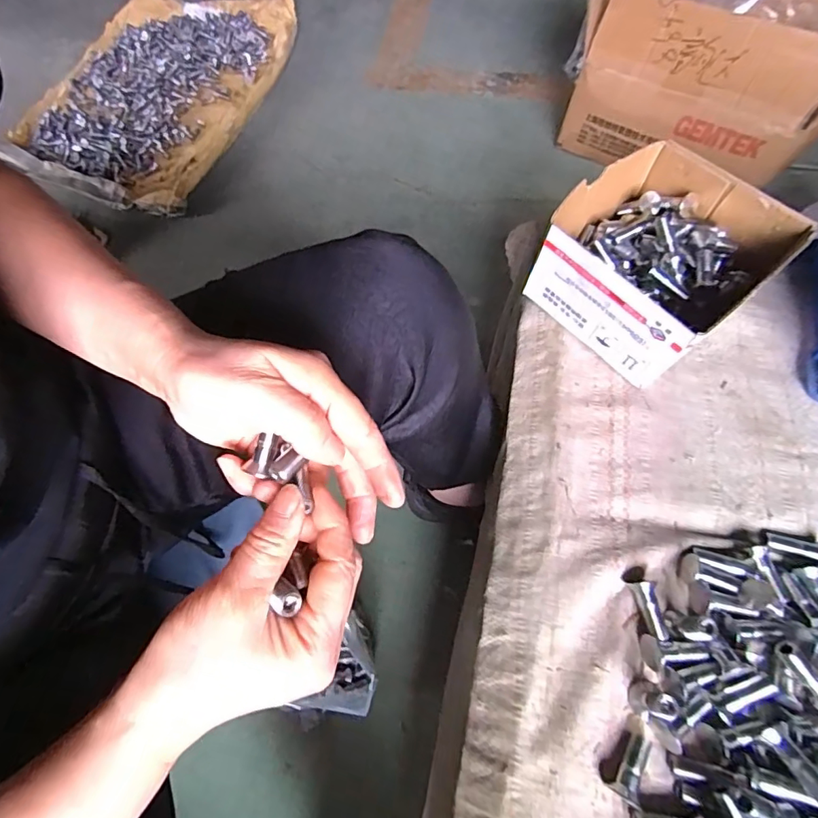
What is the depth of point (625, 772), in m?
0.27
